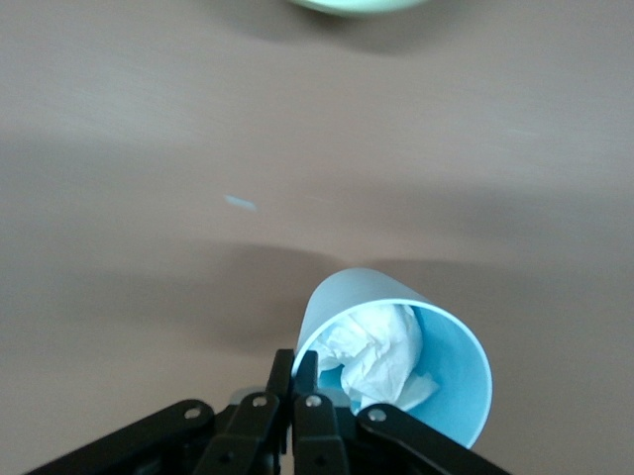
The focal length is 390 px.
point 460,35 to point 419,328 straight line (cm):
18
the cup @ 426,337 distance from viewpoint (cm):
21
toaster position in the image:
not in this picture
